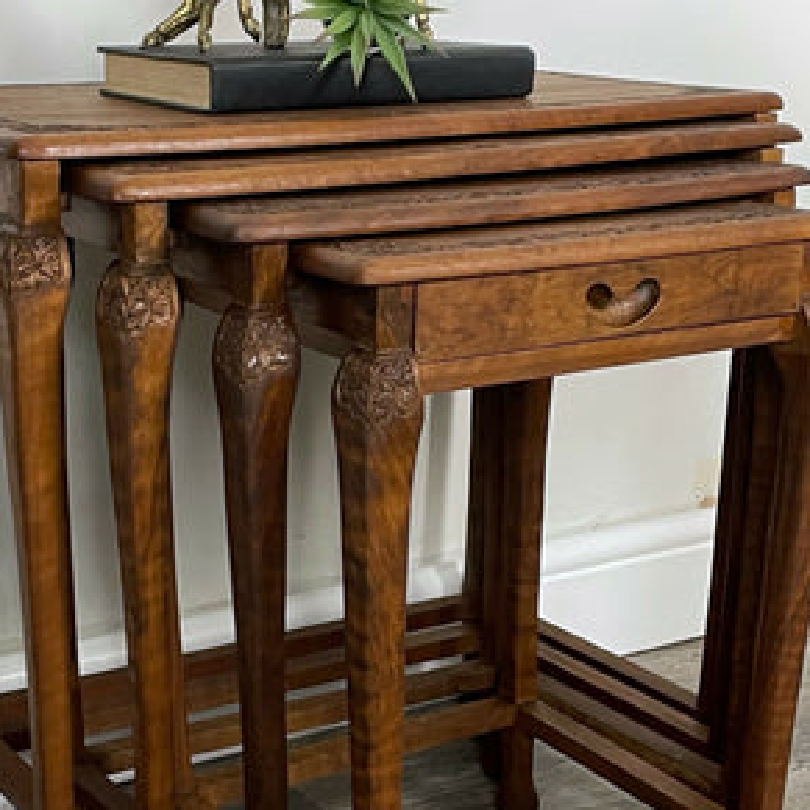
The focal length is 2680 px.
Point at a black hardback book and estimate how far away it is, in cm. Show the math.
Position in the image: (307, 76)
Opposite edges: (107, 76), (535, 70)
Apparent span = sqrt((535 - 107)^2 + (76 - 70)^2) = 428 px
Real span ≈ 24.9 cm
Distance = focal length * real span / apparent span = 2680 * 24.9 / 428 = 155.9 cm
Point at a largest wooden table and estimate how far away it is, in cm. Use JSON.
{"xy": [137, 357], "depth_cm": 144.1}
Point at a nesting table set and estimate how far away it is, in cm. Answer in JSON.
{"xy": [388, 675], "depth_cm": 143.2}
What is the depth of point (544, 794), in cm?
190.3
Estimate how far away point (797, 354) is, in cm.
153.0
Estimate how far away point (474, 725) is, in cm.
184.4
